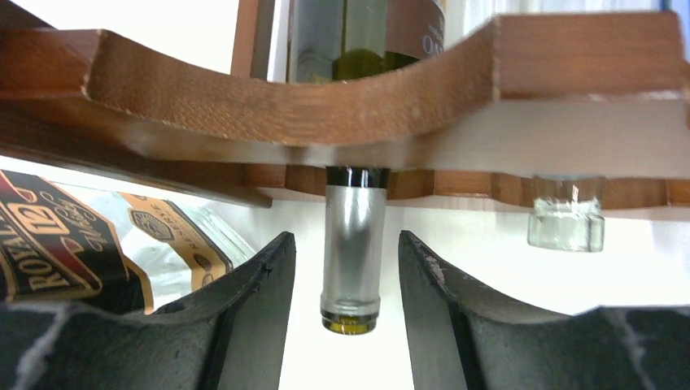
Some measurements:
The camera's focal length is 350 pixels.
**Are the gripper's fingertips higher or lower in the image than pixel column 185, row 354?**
higher

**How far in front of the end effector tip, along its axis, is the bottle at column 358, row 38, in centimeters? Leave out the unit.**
5.6

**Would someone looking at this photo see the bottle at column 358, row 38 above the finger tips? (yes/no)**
yes

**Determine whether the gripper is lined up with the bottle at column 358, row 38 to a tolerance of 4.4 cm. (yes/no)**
no

